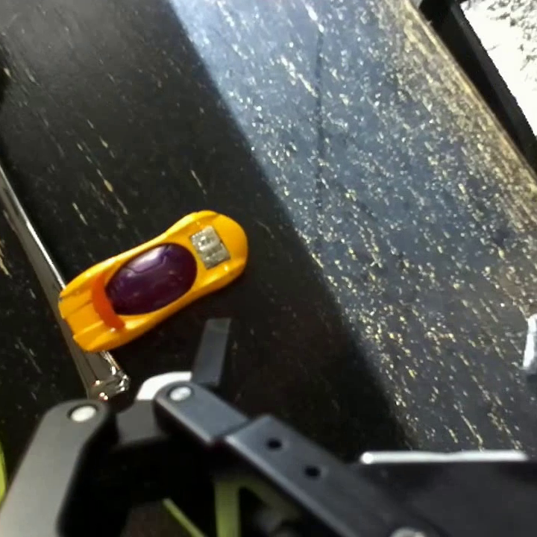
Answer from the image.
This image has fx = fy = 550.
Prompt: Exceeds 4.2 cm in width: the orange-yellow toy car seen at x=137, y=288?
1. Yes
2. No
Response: 2

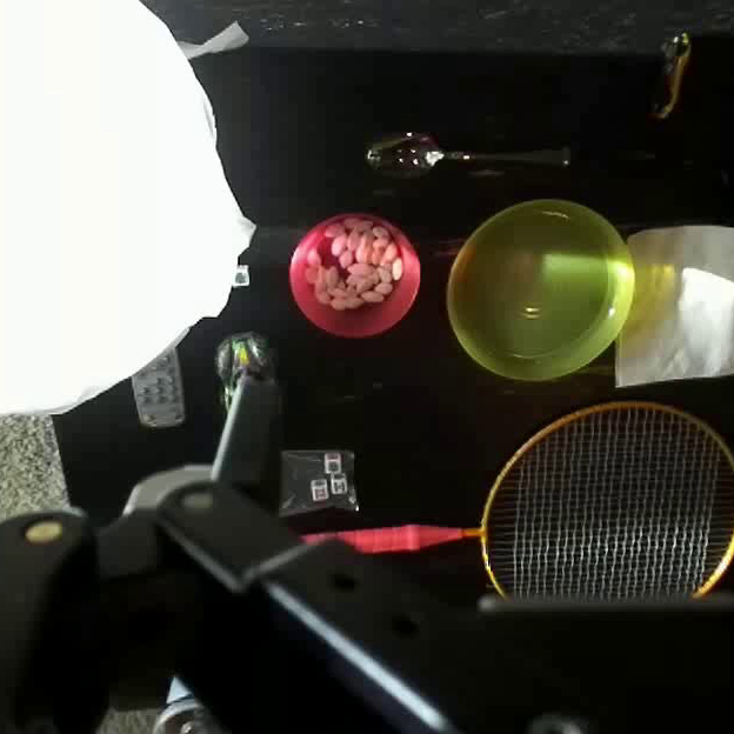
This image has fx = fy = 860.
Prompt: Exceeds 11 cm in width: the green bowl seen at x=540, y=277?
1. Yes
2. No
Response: 1

